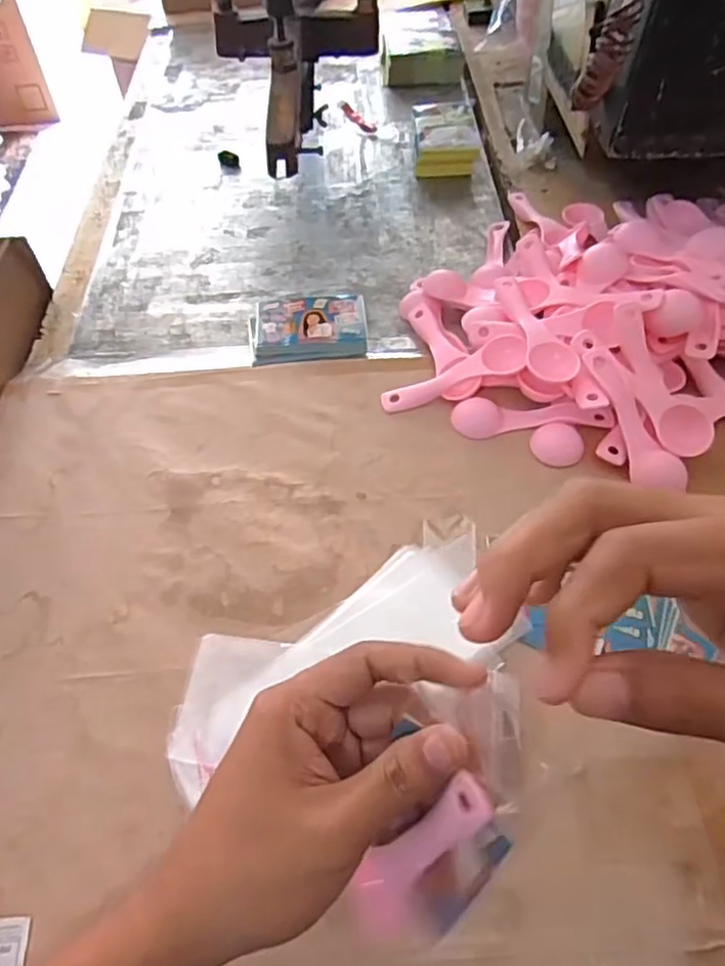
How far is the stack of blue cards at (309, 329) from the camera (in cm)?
54.0
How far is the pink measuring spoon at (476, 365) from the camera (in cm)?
47.4
